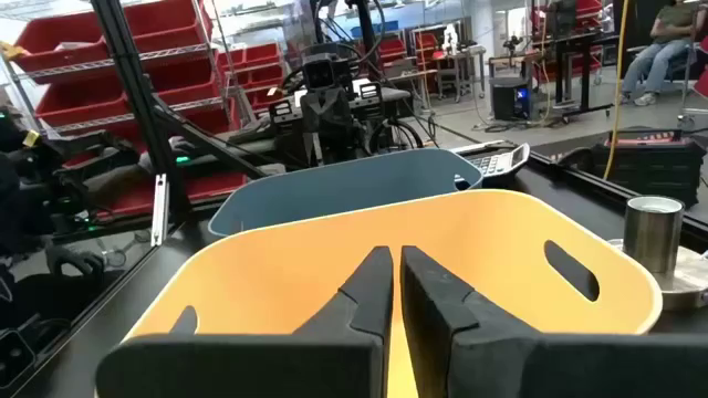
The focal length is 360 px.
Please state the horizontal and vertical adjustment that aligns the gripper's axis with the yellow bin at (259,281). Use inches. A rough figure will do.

left 4 in; down 5 in

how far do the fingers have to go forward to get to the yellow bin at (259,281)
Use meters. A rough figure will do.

0.17 m

